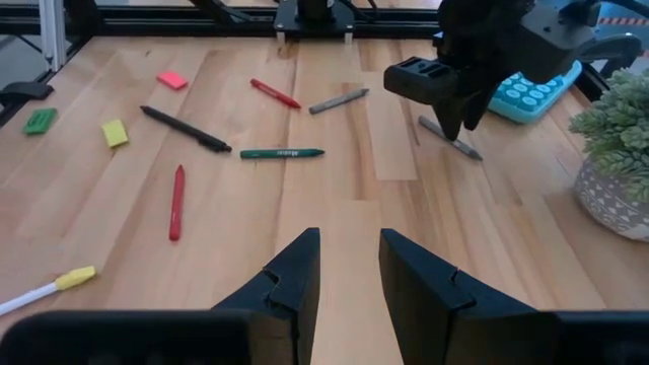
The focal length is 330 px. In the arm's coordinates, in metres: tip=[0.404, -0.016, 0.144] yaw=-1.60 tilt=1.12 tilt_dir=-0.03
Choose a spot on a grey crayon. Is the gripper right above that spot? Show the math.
Grey crayon: pixel (340, 99)
Going straight down, the gripper lands: below the picture
Gap right in the picture ≈ 0.011 m
Gap up in the picture ≈ 0.301 m
Picture right, in the arm's axes = (cos(yaw), sin(yaw)) = (cos(-1.60), sin(-1.60)) = (-0.029, -1.000)
Picture up, in the arm's axes = (-sin(yaw), cos(yaw)) = (1.000, -0.029)
Move = gap right × picture right + gap up × picture up = 0.011 × (-0.029, -1.000) + 0.301 × (1.000, -0.029) = (0.301, -0.020) m
Target = tip + move = (0.404, -0.016) + (0.301, -0.020) = (0.705, -0.036) m
Distance to move = √(0.301² + (-0.020)²) = 0.302 m
Lined up (within 0.02 m)? 0.302 ≥ 0.02, so no
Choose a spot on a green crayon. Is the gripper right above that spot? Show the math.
Green crayon: pixel (282, 153)
Going straight down, the gripper lands: below the picture
Gap right in the picture ≈ -0.052 m
Gap up in the picture ≈ 0.201 m
Picture right, in the arm's axes = (cos(yaw), sin(yaw)) = (cos(-1.60), sin(-1.60)) = (-0.029, -1.000)
Picture up, in the arm's axes = (-sin(yaw), cos(yaw)) = (1.000, -0.029)
Move = gap right × picture right + gap up × picture up = -0.052 × (-0.029, -1.000) + 0.201 × (1.000, -0.029) = (0.203, 0.046) m
Target = tip + move = (0.404, -0.016) + (0.203, 0.046) = (0.607, 0.030) m
Distance to move = √(0.203² + 0.046²) = 0.208 m
Lined up (within 0.02 m)? 0.208 ≥ 0.02, so no
